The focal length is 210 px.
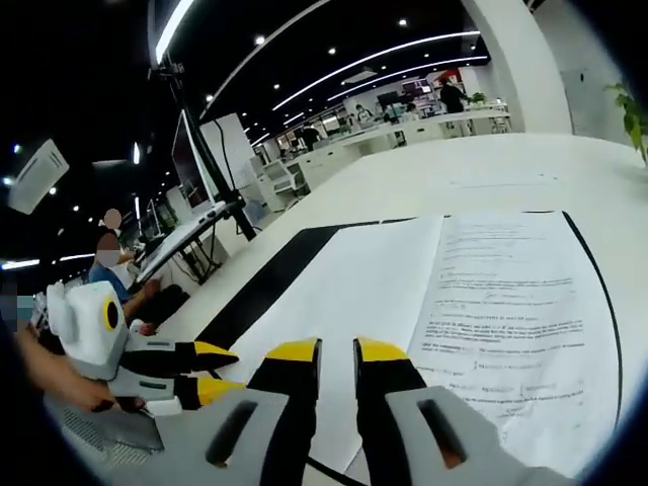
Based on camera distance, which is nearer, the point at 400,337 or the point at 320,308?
the point at 400,337

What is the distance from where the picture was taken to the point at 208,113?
3.085m

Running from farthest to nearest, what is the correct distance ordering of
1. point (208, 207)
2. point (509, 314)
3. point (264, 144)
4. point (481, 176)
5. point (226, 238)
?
point (264, 144) → point (226, 238) → point (208, 207) → point (481, 176) → point (509, 314)

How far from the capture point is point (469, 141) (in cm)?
61.2

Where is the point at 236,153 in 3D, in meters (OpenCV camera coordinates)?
(-2.101, -2.065, 3.995)

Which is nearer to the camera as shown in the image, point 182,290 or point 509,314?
point 509,314

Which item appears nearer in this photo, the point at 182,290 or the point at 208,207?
the point at 208,207

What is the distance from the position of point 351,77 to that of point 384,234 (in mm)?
6414

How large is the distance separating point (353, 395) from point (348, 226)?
291mm

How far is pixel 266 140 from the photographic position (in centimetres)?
508.4

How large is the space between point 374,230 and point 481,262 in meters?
0.175

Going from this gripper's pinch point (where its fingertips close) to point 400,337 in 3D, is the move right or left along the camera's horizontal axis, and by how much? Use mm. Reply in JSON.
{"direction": "right", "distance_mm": 47}

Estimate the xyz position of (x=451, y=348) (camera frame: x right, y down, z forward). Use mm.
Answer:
(81, 69, 119)

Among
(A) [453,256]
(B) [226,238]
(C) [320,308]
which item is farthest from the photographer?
(B) [226,238]

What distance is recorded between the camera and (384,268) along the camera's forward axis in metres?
0.229

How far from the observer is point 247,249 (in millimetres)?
505

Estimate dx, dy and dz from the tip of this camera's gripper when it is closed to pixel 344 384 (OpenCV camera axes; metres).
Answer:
(0.004, 0.037, 0.007)

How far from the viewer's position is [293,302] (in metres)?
0.251

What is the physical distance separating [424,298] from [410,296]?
0.014 metres

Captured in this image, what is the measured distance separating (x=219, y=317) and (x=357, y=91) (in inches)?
262.04

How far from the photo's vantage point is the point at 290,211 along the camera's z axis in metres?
0.639

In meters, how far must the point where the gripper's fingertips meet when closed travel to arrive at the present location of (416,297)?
0.087

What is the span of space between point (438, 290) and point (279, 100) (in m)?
6.022

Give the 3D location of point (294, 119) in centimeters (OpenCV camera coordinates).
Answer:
(-107.0, -353.1, 507.0)

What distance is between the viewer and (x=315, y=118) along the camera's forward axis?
504.2 cm

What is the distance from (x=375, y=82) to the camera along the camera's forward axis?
4732 mm

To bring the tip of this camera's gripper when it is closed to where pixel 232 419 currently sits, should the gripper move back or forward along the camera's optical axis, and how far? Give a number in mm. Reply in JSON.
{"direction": "back", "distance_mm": 84}
